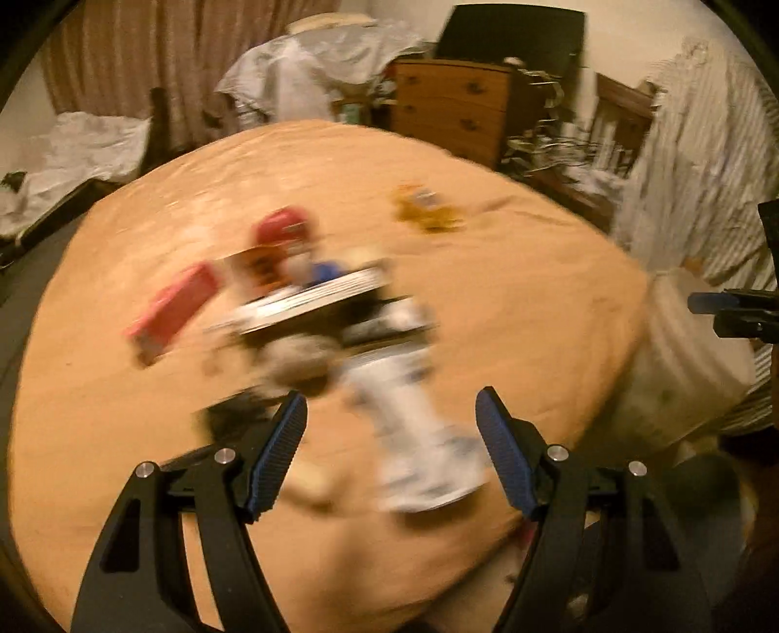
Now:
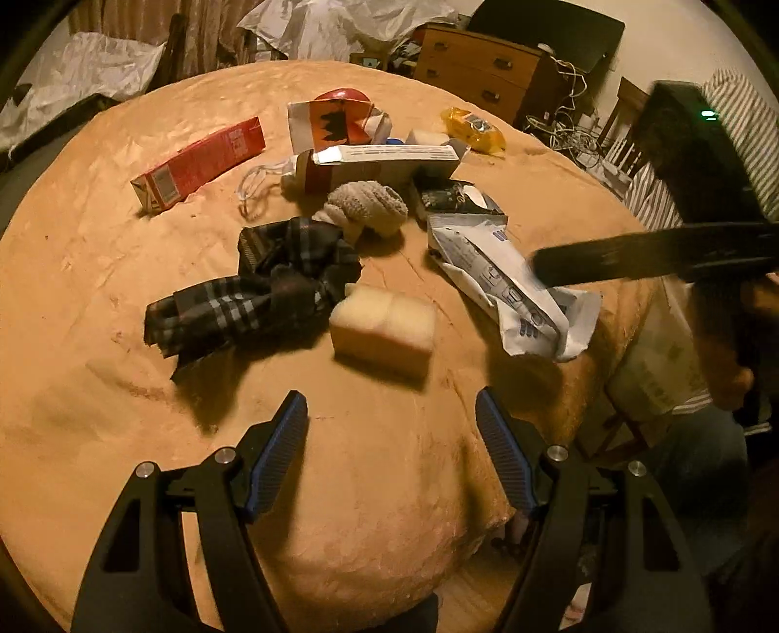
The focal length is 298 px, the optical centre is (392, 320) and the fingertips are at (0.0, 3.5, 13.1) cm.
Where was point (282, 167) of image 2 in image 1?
[229, 322]
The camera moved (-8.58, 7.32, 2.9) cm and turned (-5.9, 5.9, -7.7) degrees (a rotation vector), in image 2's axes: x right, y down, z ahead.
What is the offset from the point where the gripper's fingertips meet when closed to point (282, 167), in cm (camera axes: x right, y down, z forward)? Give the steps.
In image 1: (229, 322)
Lens distortion: too large to triangulate
Depth ≈ 19.8 cm
Right of the camera ≈ -8.6 cm
Down from the camera ≈ -11.9 cm
Offset = (right, down, depth) - fingertips = (-8.6, -11.9, 19.8) - (0.0, 3.5, 13.1) = (-8.6, -15.4, 6.7) cm
Would the fingertips close on that exact spot? no
